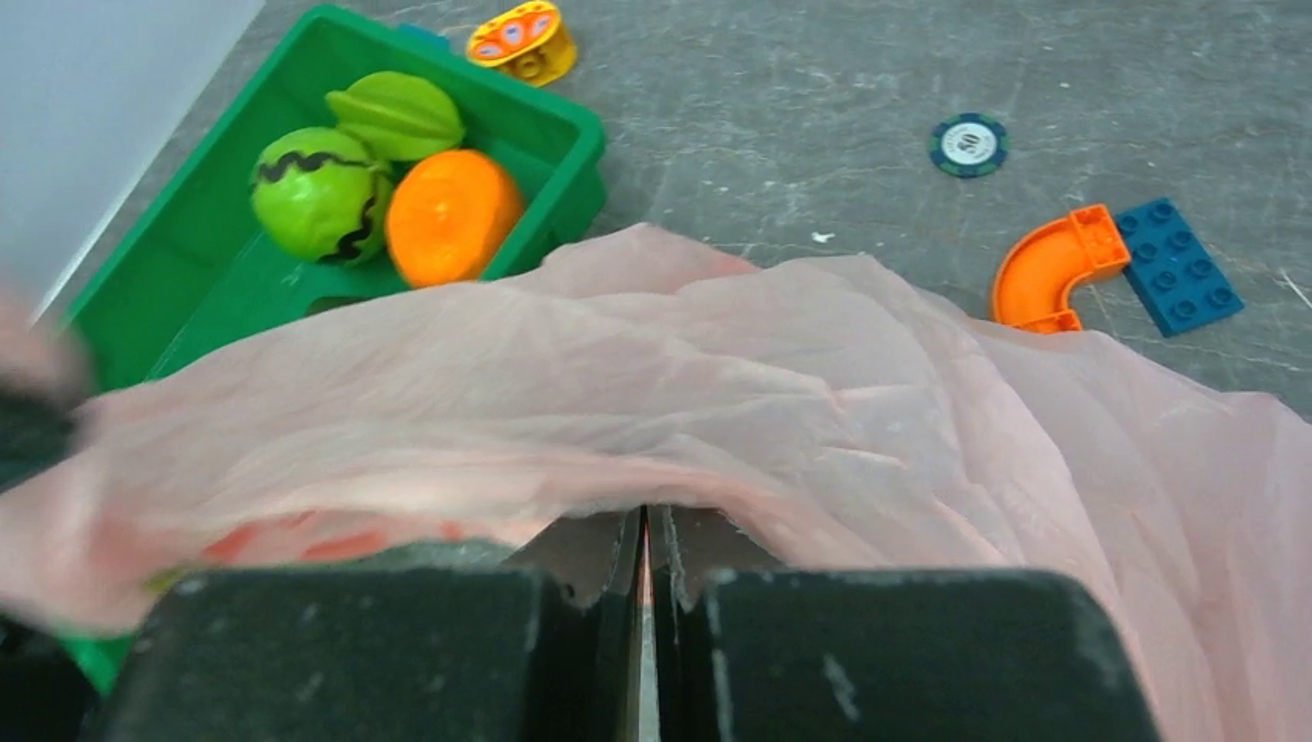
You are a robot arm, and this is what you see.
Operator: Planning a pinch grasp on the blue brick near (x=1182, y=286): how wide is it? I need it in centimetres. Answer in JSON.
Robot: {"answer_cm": 3.6}
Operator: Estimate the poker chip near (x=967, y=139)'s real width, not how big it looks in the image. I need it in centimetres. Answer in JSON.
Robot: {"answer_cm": 3.9}
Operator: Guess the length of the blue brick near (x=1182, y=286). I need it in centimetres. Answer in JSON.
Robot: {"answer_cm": 6.3}
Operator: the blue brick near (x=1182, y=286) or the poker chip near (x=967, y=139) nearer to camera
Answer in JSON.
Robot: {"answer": "blue brick"}
